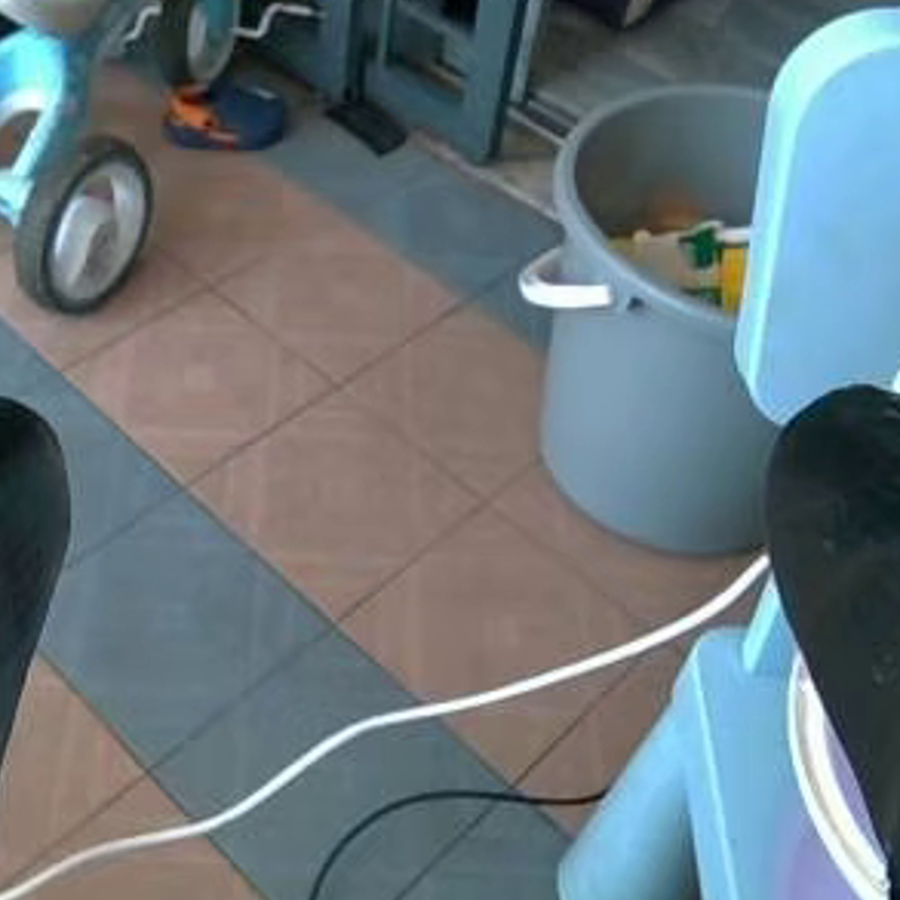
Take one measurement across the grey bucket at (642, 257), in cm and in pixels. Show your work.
Actual size: about 39.1 cm
Endpoints: (640, 91), (648, 548)
Apparent size = sqrt((648 - 640)^2 + (548 - 91)^2) = 457 px
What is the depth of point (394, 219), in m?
1.381
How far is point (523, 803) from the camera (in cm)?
93.8
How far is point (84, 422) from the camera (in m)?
1.157
